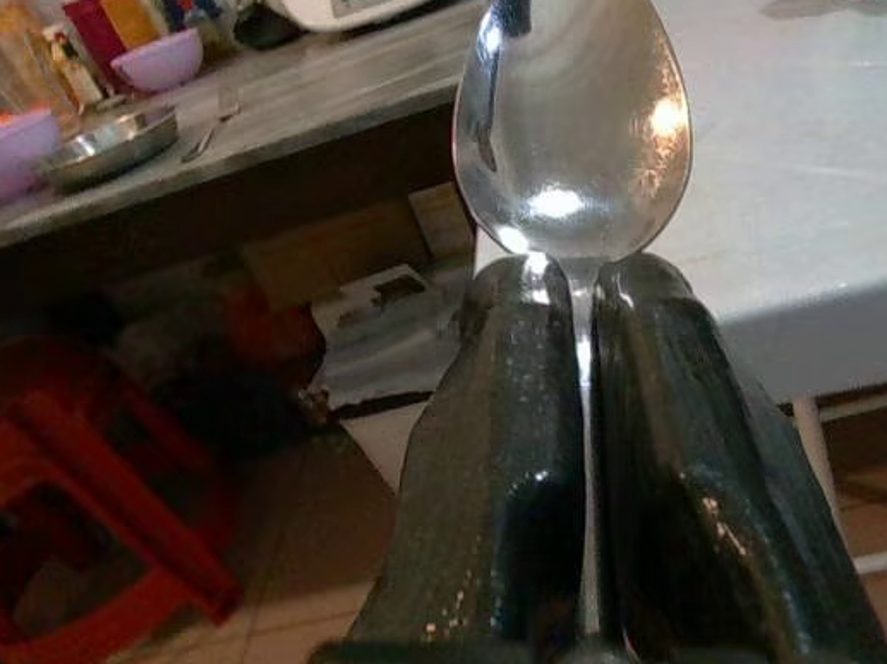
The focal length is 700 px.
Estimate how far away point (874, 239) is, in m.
0.22
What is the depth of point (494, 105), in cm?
11.7
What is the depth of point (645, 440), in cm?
6.3
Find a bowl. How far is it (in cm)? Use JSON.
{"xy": [165, 64], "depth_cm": 103.3}
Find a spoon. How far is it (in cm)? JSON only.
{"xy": [573, 141], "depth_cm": 11.5}
